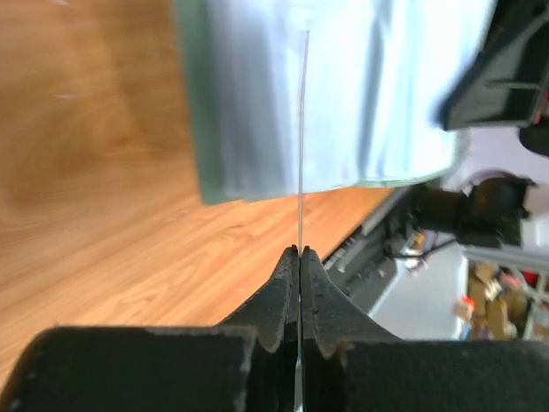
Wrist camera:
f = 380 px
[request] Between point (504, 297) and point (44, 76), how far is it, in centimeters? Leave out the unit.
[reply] 538.1
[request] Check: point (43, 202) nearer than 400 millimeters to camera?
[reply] Yes.
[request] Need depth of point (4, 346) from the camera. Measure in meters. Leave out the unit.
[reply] 0.178
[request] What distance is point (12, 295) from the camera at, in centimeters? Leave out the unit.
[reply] 17.7
